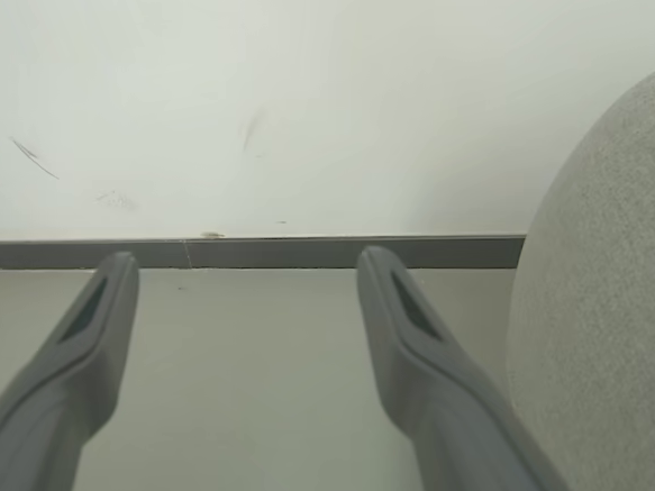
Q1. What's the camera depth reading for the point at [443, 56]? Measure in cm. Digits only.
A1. 49.0

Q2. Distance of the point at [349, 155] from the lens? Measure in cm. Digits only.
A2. 55.6

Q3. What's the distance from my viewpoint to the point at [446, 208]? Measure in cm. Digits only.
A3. 59.7

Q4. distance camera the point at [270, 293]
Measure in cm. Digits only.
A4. 62.2

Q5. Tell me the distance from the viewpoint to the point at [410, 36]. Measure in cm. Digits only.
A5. 47.8

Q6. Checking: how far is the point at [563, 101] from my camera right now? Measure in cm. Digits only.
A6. 51.7

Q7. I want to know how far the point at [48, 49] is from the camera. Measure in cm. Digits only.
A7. 48.4

